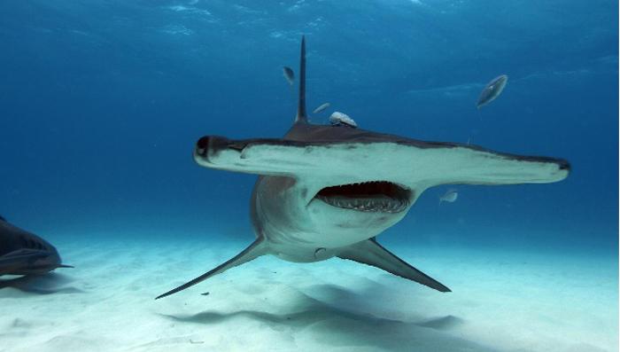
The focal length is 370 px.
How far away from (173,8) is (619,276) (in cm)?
2356

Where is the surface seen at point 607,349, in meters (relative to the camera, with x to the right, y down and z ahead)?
(2.56, 1.49, 3.14)

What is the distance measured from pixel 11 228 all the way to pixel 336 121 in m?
4.54

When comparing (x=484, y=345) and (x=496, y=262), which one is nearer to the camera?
(x=484, y=345)

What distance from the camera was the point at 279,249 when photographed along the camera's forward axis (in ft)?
12.4

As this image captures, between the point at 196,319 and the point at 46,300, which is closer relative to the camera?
the point at 196,319

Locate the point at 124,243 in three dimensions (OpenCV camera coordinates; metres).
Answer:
(-6.45, 2.34, 12.69)

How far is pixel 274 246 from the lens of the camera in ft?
12.2

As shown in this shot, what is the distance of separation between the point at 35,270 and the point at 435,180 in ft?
17.0

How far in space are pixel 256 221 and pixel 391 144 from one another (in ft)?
8.52

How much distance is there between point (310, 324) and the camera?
11.0 feet

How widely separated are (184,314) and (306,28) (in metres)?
22.5

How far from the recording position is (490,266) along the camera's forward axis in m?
9.45

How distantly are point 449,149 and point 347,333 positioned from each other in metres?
2.03

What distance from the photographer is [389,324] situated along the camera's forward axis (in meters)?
3.37

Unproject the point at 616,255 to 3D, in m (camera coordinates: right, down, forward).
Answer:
(12.33, 3.20, 14.67)

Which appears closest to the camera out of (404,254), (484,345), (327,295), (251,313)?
(484,345)

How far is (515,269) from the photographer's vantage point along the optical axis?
29.1 ft

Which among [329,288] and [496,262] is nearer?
[329,288]

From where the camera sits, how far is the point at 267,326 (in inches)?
127

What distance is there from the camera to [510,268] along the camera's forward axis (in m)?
9.23

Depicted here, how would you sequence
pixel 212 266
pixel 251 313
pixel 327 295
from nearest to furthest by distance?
pixel 251 313 < pixel 327 295 < pixel 212 266

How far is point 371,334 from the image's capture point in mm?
3062
